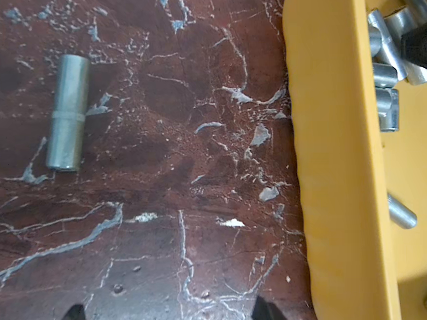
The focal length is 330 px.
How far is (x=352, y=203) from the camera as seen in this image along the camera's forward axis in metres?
0.155

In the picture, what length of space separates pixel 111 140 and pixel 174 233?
5.6 centimetres

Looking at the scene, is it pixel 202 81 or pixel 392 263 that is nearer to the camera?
pixel 392 263

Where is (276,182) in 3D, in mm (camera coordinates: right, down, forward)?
(36, 12, 200)

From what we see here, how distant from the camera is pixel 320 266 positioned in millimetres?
188

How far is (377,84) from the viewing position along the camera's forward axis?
214 mm

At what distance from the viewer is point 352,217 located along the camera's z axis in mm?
157

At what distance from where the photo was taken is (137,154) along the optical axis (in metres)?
0.164

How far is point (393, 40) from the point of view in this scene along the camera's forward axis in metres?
0.224

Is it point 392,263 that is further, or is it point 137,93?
point 137,93

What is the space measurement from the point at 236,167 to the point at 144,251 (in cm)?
6.5

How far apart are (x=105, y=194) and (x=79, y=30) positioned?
0.077 m

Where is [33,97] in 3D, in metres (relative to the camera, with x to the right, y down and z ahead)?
(-0.084, -0.027, 0.143)

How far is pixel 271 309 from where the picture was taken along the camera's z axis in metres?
0.098

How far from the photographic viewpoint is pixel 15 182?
0.459 ft

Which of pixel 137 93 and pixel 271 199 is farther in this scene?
pixel 271 199

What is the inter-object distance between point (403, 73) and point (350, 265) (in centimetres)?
13.4
